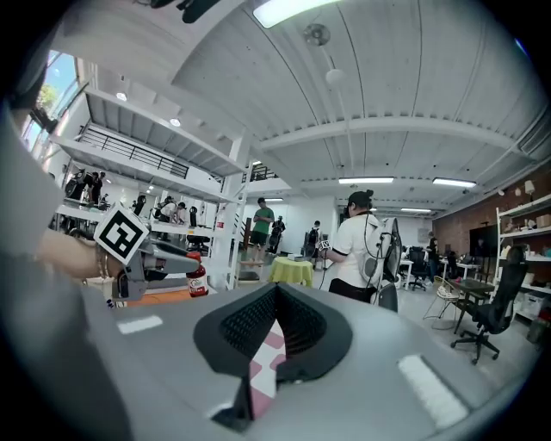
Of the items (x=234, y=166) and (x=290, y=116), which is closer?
(x=234, y=166)

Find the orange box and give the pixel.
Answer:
(163, 295)

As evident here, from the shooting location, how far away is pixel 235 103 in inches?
59.03

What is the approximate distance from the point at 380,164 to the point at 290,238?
12.377 ft

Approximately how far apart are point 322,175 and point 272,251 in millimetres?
3113

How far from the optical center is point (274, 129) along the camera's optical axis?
2.007 m

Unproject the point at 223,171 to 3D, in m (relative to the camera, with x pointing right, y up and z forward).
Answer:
(-0.735, 0.634, 1.658)

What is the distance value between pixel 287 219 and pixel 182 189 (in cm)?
429.0

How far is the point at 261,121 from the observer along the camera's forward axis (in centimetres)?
183.8

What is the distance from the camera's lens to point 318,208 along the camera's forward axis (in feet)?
15.039

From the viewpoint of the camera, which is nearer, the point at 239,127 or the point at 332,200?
the point at 239,127

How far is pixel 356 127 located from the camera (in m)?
1.393

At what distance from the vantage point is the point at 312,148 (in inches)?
92.94

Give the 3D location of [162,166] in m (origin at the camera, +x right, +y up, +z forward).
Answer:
(-5.640, 2.520, 4.909)

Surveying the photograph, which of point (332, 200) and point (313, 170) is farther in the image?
point (332, 200)

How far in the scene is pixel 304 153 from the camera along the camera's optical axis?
8.499 feet

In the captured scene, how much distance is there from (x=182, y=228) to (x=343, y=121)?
2408mm

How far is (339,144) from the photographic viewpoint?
2.038m

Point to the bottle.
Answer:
[198,279]
